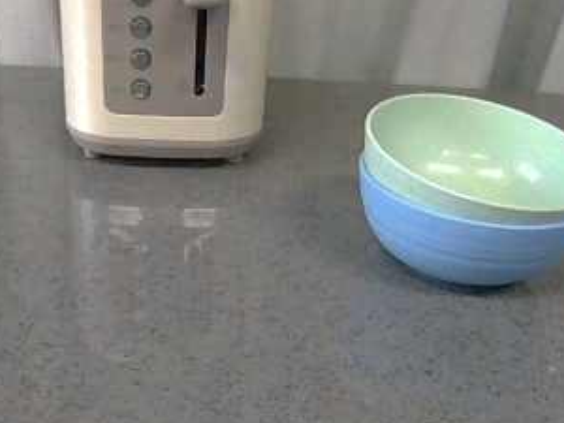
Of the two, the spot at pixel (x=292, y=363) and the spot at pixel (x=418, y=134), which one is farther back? spot at pixel (x=418, y=134)
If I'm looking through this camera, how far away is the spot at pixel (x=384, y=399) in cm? 34.7
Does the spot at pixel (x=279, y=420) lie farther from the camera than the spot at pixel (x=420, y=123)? Nope
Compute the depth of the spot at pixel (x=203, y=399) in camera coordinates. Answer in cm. 33.4
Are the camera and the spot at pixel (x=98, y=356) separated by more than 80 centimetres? Nope
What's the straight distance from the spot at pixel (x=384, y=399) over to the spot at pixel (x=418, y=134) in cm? 20.9
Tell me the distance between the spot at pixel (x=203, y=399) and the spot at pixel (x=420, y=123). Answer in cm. 25.1
